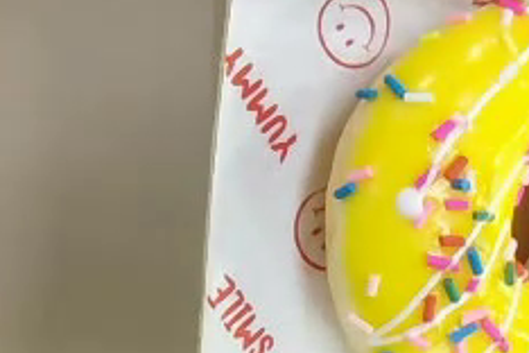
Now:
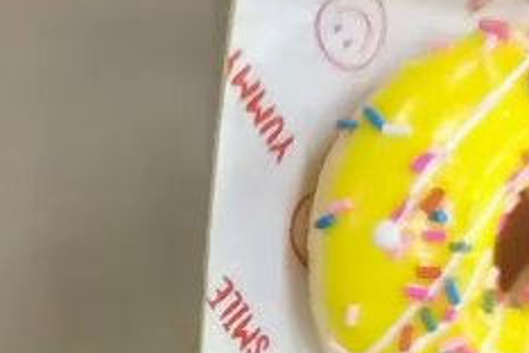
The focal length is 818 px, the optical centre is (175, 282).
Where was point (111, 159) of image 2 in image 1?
[170, 42]
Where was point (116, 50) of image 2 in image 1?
out of view
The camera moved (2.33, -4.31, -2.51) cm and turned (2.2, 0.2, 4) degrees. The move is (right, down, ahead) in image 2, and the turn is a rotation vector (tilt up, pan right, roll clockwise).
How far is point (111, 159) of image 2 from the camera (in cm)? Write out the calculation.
In image 1: (170, 42)
Lens distortion: too large to triangulate
Estimated depth ~ 45.9 cm
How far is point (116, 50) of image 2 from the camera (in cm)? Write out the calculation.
In image 1: out of view, so can't triangulate
Estimated depth ~ 45.7 cm
